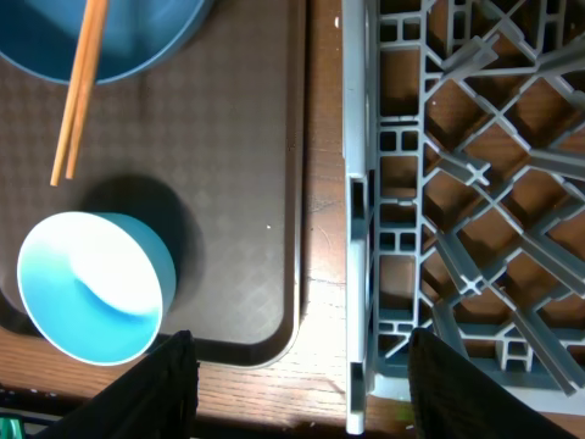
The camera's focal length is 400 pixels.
In the camera image, which side of the light blue cup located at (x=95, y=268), right or left, is the one nearer the gripper? Right.
With the gripper at the image centre, which of its sides is more likely to bump the light blue bowl located at (x=31, y=28), left or right? Left.
